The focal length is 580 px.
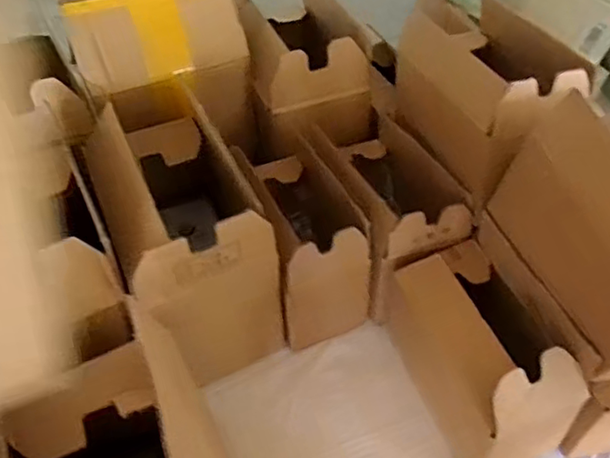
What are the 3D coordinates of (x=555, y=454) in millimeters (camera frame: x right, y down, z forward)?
(239, 216, 549)

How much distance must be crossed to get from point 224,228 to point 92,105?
26.6cm

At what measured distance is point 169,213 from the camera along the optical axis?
0.671 m

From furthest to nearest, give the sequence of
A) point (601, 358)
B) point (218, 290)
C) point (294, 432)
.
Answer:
1. point (294, 432)
2. point (218, 290)
3. point (601, 358)

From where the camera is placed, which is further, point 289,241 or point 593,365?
point 289,241

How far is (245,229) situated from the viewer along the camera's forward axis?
0.472m

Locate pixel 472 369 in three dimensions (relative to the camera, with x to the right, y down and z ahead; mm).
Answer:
(147, 123, 503)

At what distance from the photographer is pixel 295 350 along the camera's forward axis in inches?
25.08

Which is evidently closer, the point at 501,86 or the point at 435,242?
the point at 501,86

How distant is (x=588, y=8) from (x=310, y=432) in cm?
53.8

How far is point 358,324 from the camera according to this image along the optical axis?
0.640 metres

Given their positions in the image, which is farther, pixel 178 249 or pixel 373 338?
pixel 373 338

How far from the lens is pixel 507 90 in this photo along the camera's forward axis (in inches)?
18.44

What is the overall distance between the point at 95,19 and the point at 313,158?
0.878ft

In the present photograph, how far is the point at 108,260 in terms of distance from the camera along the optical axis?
495mm

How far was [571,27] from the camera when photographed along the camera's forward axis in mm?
625

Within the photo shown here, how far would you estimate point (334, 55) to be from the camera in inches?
25.53

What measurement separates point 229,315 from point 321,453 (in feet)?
0.616

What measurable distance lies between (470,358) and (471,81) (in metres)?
0.243

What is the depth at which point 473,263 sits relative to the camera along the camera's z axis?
0.554 meters

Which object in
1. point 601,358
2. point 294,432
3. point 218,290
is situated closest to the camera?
point 601,358

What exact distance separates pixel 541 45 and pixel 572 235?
0.201 meters

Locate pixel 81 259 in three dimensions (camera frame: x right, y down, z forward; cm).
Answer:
(-18.5, 2.6, 48.2)
